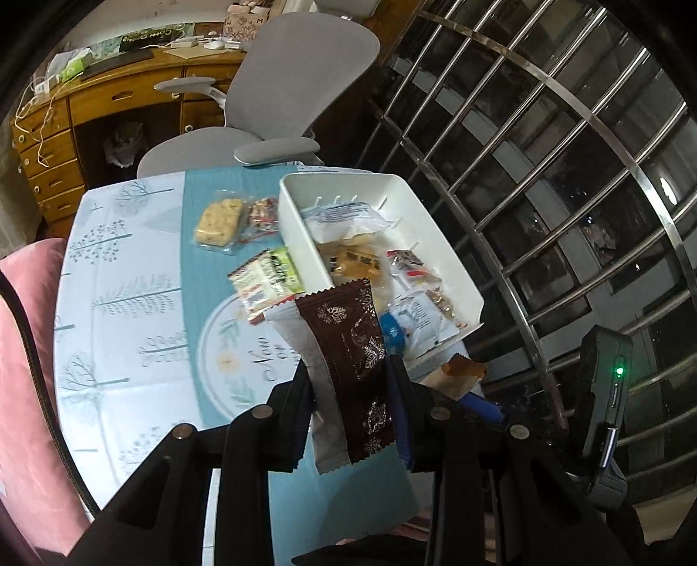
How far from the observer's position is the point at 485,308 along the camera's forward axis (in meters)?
0.572

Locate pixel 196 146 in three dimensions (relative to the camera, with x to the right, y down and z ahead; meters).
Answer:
(-0.506, -0.503, 0.701)

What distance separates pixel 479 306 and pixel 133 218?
599 mm

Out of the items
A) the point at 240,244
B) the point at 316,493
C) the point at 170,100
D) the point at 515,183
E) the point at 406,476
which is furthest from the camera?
the point at 170,100

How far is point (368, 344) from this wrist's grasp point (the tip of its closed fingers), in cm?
2.6

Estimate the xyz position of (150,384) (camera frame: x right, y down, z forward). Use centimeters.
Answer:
(-24.1, 10.8, 25.1)

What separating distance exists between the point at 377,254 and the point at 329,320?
1.070 ft

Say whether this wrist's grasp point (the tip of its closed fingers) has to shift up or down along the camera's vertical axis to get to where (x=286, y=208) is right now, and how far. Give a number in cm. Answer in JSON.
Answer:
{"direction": "up", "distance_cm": 15.8}

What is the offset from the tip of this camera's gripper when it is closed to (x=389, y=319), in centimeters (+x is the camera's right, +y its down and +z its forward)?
(6.0, -0.1, 24.4)

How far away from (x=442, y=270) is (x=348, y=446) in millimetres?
408

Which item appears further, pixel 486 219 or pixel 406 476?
pixel 486 219

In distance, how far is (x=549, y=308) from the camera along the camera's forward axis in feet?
1.406

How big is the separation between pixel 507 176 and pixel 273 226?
0.485m

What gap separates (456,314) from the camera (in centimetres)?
45.0

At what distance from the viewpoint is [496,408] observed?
0.635 ft

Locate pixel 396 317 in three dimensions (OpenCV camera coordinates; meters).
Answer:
(0.071, 0.031, 0.384)

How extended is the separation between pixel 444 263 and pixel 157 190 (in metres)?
0.539

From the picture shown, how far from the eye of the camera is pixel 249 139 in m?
0.800

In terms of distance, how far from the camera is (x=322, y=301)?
0.112 meters

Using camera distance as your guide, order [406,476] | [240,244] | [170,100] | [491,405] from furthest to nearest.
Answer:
[170,100] → [240,244] → [406,476] → [491,405]

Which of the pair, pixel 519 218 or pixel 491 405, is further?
pixel 519 218

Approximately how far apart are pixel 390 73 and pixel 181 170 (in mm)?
716

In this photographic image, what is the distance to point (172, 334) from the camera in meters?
0.291

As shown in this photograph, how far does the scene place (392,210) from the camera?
521 mm

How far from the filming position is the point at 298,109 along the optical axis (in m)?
0.610

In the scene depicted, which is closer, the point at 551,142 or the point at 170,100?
the point at 551,142

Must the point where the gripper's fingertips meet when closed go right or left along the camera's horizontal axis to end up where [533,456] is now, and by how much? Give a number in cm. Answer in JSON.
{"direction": "right", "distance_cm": 5.0}
